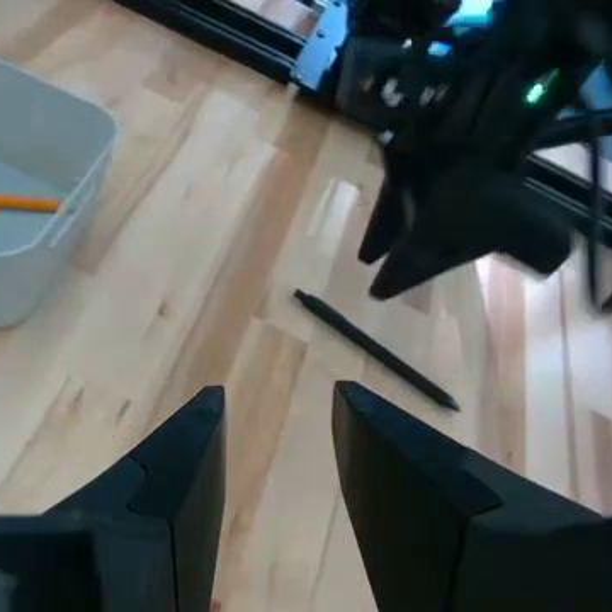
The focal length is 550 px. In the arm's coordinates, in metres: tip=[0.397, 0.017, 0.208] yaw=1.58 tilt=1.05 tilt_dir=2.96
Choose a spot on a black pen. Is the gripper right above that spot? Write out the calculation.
Black pen: at (317, 306)
Spot straight below the gripper: (112, 608)
Error right in the picture ≈ 0.121 m
Error up in the picture ≈ 0.202 m
Picture right, in the arm's axes = (cos(yaw), sin(yaw)) = (cos(1.58), sin(1.58)) = (-0.009, 1.000)
Picture up, in the arm's axes = (-sin(yaw), cos(yaw)) = (-1.000, -0.009)
Move = error right × picture right + error up × picture up = 0.121 × (-0.009, 1.000) + 0.202 × (-1.000, -0.009) = (-0.203, 0.119) m
Target = tip + move = (0.397, 0.017) + (-0.203, 0.119) = (0.194, 0.136) m
Length of the move = √((-0.203)² + 0.119²) = 0.235 m
Lined up (within 0.02 m)? 0.235 ≥ 0.02, so no
